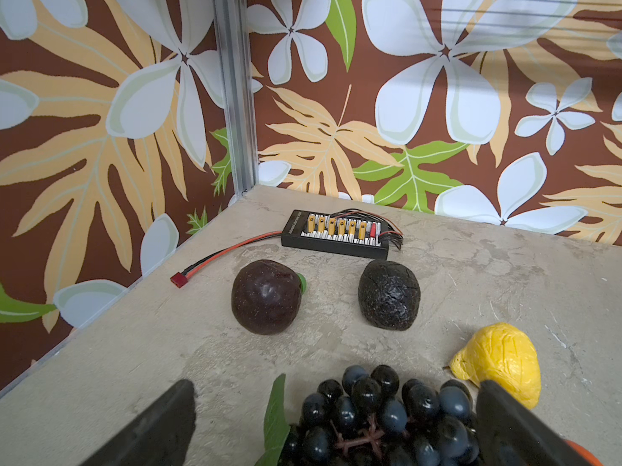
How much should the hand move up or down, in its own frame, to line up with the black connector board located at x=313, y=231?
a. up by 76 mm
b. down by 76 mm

b

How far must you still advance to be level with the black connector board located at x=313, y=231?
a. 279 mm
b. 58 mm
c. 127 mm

a

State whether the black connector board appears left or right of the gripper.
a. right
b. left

b

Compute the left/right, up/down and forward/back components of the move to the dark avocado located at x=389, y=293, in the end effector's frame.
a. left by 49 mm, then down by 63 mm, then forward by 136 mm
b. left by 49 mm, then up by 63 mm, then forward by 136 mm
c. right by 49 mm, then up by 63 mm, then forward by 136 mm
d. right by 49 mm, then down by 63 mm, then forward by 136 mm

d

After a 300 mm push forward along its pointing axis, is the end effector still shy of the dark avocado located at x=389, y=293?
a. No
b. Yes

a

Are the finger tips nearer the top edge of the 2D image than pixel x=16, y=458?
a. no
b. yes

b

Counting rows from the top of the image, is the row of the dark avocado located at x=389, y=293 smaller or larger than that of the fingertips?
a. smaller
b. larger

a

